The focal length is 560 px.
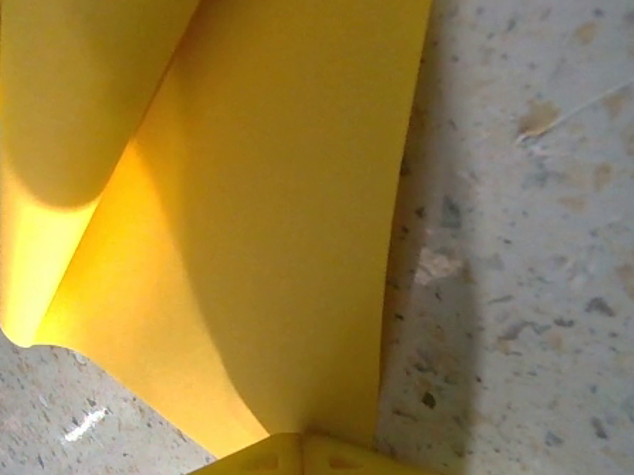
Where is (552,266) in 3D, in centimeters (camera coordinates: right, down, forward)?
(2.4, 0.3, 5.8)

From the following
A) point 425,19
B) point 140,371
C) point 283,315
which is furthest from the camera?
point 140,371

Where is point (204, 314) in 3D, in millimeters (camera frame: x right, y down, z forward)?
(-20, 13, 96)

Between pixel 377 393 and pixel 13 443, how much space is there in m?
0.182

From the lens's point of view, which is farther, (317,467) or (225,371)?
(225,371)

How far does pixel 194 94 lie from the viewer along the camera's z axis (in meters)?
0.080

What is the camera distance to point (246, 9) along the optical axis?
0.228ft

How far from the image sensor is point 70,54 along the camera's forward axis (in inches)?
2.79

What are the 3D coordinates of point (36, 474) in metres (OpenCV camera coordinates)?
(-0.103, 0.087, 0.194)

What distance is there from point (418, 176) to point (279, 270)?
27 millimetres

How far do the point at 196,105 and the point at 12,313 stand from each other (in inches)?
2.94

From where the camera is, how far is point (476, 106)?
0.190ft

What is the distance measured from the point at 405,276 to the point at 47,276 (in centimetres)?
7.5

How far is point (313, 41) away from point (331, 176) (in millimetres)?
16

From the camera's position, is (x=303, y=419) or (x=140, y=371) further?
(x=140, y=371)

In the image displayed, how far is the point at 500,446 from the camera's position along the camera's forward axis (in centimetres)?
6.8

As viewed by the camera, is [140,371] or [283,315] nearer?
[283,315]

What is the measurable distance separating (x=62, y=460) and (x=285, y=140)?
15.1cm

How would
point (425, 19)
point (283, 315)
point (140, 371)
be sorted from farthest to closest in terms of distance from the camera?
point (140, 371)
point (283, 315)
point (425, 19)

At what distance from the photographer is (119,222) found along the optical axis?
101mm

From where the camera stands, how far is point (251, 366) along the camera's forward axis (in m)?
0.092

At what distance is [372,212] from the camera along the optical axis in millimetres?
69

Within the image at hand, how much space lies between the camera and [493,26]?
0.055 metres
